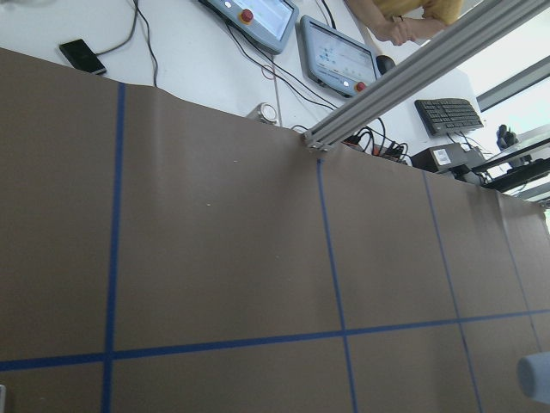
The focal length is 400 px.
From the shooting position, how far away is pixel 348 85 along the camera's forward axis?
1.16 metres

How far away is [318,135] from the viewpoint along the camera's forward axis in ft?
2.59

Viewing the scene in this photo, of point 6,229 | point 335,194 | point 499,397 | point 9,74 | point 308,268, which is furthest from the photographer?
point 499,397

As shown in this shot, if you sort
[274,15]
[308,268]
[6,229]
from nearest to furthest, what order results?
[6,229] → [308,268] → [274,15]

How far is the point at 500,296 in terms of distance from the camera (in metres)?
1.10

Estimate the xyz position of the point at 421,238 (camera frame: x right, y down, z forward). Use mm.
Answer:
(351, 73, 957)

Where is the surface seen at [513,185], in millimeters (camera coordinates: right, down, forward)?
(808, -77, 1349)

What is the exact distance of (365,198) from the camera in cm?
88.1

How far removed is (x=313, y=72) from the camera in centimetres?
108.1

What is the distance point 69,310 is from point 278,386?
1.027 ft

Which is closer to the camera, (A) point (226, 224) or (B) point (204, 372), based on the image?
(B) point (204, 372)

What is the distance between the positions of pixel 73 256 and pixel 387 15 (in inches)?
51.78

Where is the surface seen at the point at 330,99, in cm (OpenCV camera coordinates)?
(15.5, -30.3, 111.3)

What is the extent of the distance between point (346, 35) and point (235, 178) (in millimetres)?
804

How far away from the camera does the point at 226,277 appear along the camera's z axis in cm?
60.5

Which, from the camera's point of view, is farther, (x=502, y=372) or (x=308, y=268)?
(x=502, y=372)

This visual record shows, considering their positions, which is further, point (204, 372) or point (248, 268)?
point (248, 268)

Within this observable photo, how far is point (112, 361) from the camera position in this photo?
1.556 feet

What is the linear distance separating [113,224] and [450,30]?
0.54 metres

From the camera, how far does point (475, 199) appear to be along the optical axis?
120.7 centimetres

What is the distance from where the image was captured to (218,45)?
0.92 m

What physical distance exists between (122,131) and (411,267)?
0.66 metres

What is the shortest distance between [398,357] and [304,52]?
81.5 cm
